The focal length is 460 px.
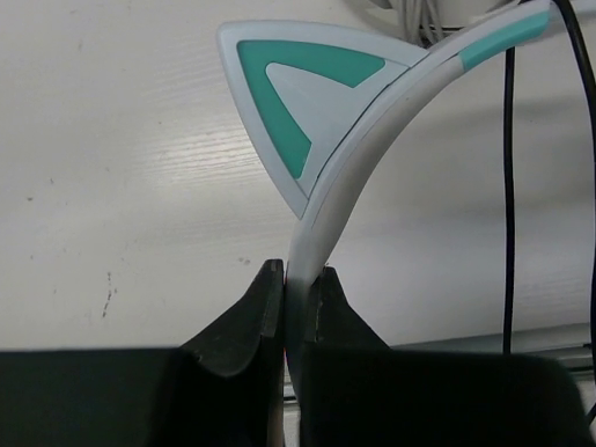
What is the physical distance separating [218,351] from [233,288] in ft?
0.97

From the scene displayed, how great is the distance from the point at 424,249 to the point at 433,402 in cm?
31.8

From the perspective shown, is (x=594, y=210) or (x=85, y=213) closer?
(x=594, y=210)

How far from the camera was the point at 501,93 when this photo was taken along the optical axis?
0.31 metres

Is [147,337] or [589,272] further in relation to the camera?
[147,337]

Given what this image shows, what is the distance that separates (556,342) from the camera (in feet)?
1.09

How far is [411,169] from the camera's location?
1.087 ft

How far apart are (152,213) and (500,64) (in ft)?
0.94

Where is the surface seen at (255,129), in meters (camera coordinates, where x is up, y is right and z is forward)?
(0.024, -0.011, 0.118)

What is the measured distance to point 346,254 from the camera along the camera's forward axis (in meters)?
0.35

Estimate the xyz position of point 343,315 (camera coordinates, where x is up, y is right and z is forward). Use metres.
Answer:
(-0.019, 0.010, 0.096)

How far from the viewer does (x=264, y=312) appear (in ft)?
0.32

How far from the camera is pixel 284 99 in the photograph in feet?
0.38

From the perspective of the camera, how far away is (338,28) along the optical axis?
0.11 meters

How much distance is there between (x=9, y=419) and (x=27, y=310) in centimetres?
43.4

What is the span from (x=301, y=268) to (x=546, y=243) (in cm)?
27.0

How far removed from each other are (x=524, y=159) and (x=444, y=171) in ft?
0.19

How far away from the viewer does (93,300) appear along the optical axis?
1.285 ft

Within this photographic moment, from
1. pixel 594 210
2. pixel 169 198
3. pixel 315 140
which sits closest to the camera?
pixel 315 140

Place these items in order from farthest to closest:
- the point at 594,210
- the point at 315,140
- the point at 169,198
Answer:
the point at 169,198 → the point at 594,210 → the point at 315,140

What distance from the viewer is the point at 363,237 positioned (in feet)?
1.13

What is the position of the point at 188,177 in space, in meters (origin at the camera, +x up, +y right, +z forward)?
(0.036, -0.086, 0.362)
